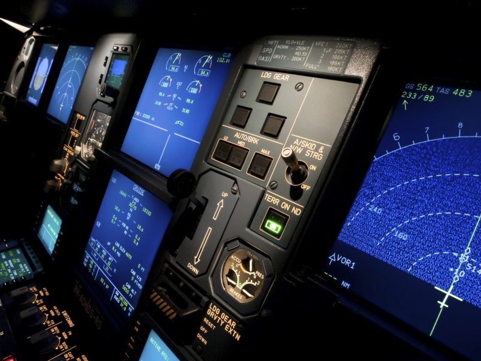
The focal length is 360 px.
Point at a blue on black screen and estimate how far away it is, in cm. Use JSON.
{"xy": [126, 240], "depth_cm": 45.3}
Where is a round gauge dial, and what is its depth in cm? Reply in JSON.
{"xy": [242, 275], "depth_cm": 32.0}
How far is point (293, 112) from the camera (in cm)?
32.7
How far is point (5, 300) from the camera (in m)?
0.472
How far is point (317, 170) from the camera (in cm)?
29.9
